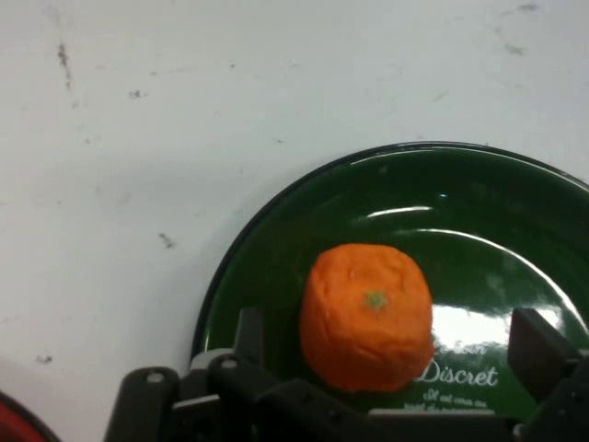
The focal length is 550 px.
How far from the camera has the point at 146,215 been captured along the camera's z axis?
0.978ft

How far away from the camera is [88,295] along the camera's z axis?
279 mm

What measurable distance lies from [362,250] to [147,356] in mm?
114

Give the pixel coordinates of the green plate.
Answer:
[277, 239]

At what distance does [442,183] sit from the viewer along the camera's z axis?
284mm

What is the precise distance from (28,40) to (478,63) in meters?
0.28

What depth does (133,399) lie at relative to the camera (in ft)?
0.37

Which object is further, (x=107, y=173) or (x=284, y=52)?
(x=284, y=52)

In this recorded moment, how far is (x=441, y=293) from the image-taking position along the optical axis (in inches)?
10.78

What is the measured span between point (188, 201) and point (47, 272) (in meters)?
0.08

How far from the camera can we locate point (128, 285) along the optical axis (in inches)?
11.05

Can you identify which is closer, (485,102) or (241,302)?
(241,302)

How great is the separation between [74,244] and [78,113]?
8.5cm

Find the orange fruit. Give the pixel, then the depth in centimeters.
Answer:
(367, 316), 22.3 centimeters

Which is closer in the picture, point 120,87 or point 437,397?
point 437,397

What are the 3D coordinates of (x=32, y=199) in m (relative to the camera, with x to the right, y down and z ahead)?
(-0.142, -0.011, 0.304)

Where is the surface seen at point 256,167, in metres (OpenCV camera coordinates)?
(-0.022, -0.030, 0.310)

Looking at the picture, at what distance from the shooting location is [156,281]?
0.28 metres

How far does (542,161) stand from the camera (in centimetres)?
30.7
